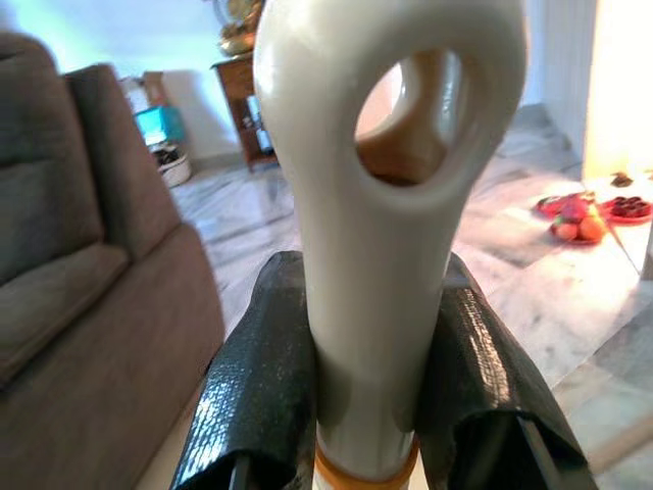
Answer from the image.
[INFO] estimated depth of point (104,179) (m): 0.844
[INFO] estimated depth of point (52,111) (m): 0.772
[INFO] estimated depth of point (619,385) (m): 0.881
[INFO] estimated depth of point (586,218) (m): 1.322
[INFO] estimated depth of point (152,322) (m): 0.874
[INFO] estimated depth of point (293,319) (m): 0.066
